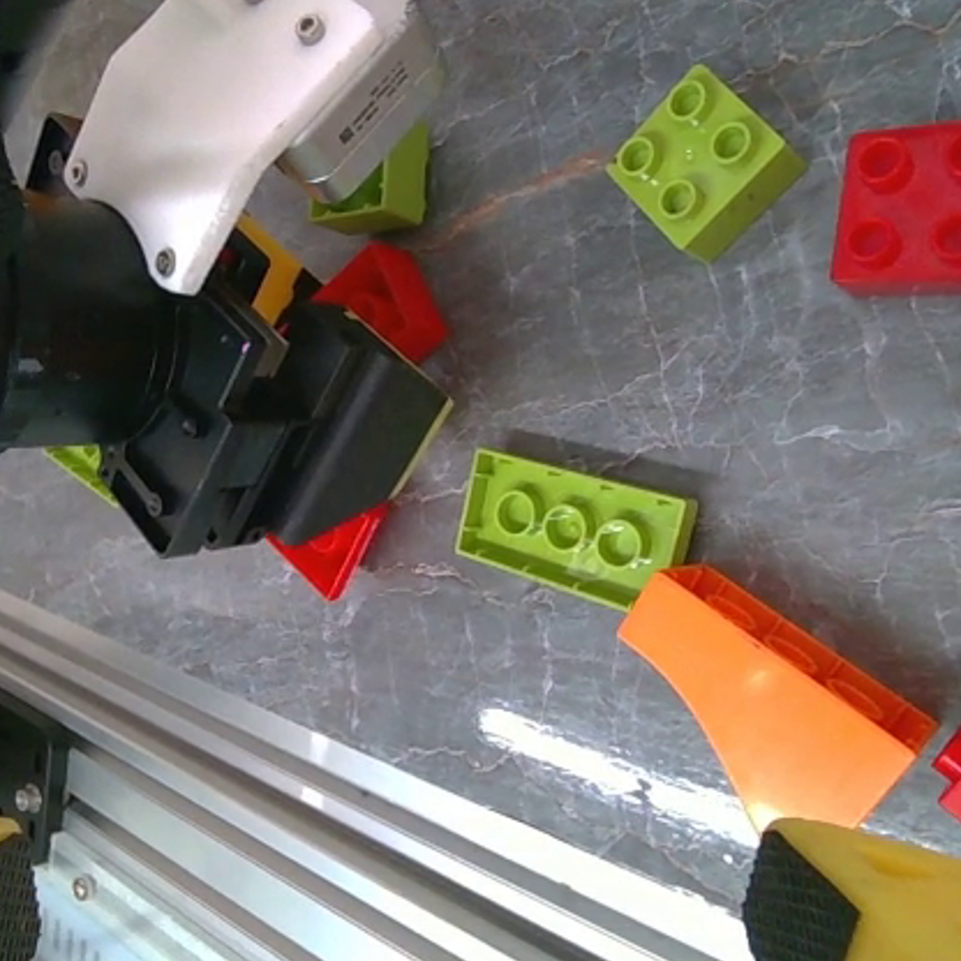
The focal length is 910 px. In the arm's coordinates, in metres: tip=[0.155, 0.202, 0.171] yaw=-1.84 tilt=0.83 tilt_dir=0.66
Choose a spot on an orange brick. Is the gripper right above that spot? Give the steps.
Orange brick: at (770, 701)
Where the gripper would land: (786, 687)
Offset right in the image ≈ -0.003 m
Offset up in the image ≈ -0.004 m
Image right, in the arm's axes = (cos(yaw), sin(yaw)) = (cos(-1.84), sin(-1.84)) = (-0.266, -0.964)
Image up, in the arm's axes = (-sin(yaw), cos(yaw)) = (0.964, -0.266)
Move = offset right × image right + offset up × image up = -0.003 × (-0.266, -0.964) + (-0.004) × (0.964, -0.266) = (-0.003, 0.004) m
Target = tip + move = (0.155, 0.202) + (-0.003, 0.004) = (0.152, 0.206) m
Distance to move = √((-0.003)² + 0.004²) = 0.005 m
Lined up (within 0.02 m)? 0.005 < 0.02, so yes
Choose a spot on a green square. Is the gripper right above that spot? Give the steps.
Green square: at (708, 155)
Where the gripper would land: (786, 687)
Offset right in the image ≈ -0.021 m
Offset up in the image ≈ 0.121 m
Image right, in the arm's axes = (cos(yaw), sin(yaw)) = (cos(-1.84), sin(-1.84)) = (-0.266, -0.964)
Image up, in the arm's axes = (-sin(yaw), cos(yaw)) = (0.964, -0.266)
Move = offset right × image right + offset up × image up = -0.021 × (-0.266, -0.964) + 0.121 × (0.964, -0.266) = (0.122, -0.012) m
Target = tip + move = (0.155, 0.202) + (0.122, -0.012) = (0.277, 0.190) m
Distance to move = √(0.122² + (-0.012)²) = 0.123 m
Lined up (within 0.02 m)? 0.123 ≥ 0.02, so no
